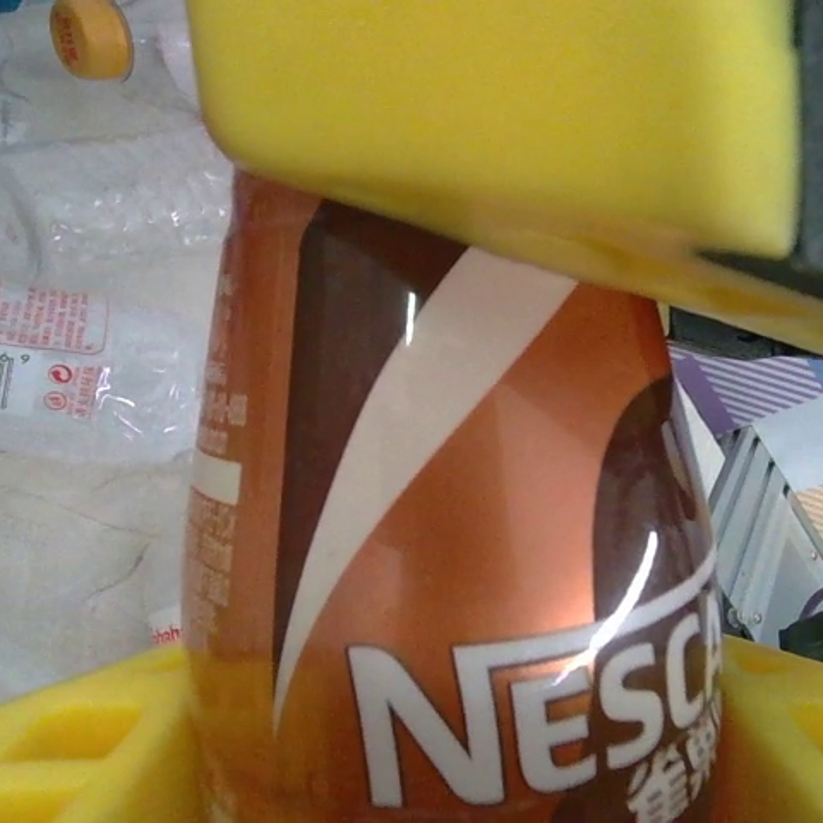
If objects are stored in an array ordered by image column, with index 0 at the left, which gets the last index: the bottle at <453, 609> or the orange cap at <91, 35>?
Answer:
the bottle
Would shifting the gripper slightly rightward, as seen by the camera, bring it nearer to the orange cap at <91, 35>?
Answer:
no
